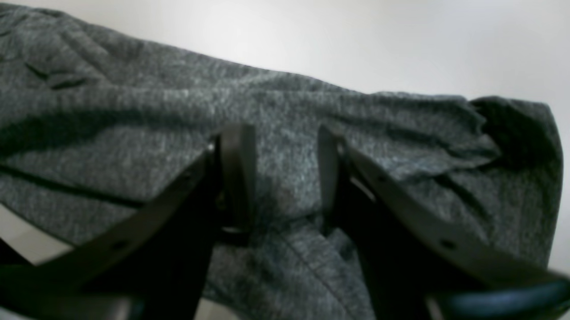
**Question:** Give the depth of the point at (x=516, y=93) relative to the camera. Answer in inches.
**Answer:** 6.6 inches

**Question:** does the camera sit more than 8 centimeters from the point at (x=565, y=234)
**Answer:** yes

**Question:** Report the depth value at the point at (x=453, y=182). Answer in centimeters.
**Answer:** 13.1 centimeters

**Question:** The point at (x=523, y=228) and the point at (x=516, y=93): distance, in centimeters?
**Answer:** 9.8 centimeters

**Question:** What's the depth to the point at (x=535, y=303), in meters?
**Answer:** 0.041 meters

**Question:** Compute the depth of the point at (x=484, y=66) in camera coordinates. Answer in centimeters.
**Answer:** 17.1 centimeters

